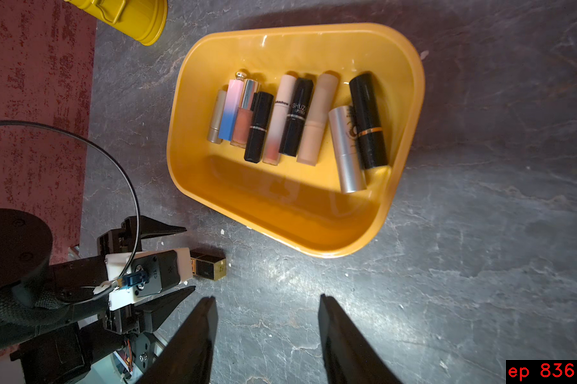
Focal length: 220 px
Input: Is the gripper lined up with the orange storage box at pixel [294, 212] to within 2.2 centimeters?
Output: no
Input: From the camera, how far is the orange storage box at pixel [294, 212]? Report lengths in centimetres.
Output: 24.4
